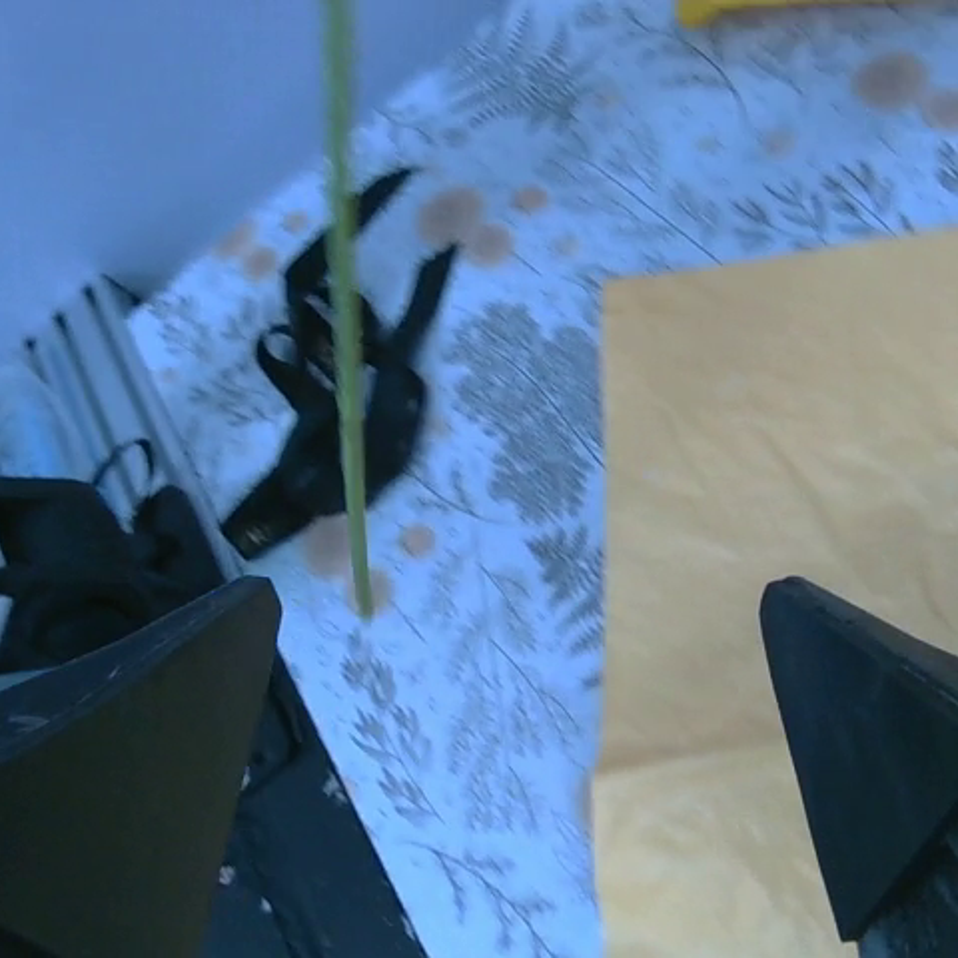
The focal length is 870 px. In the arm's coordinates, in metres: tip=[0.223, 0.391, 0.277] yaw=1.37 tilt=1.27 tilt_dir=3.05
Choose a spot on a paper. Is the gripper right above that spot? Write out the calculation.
Paper: pixel (877, 398)
Spot straight below the gripper: (725, 736)
Gap right in the picture ≈ 0.085 m
Gap up in the picture ≈ 0.154 m
Picture right, in the arm's axes = (cos(yaw), sin(yaw)) = (cos(1.37), sin(1.37)) = (0.199, 0.980)
Picture up, in the arm's axes = (-sin(yaw), cos(yaw)) = (-0.980, 0.199)
Move = gap right × picture right + gap up × picture up = 0.085 × (0.199, 0.980) + 0.154 × (-0.980, 0.199) = (-0.134, 0.114) m
New position = tip + move = (0.223, 0.391) + (-0.134, 0.114) = (0.089, 0.505) m
Distance to move = √((-0.134)² + 0.114²) = 0.176 m
Lined up (within 0.02 m)? 0.176 ≥ 0.02, so no
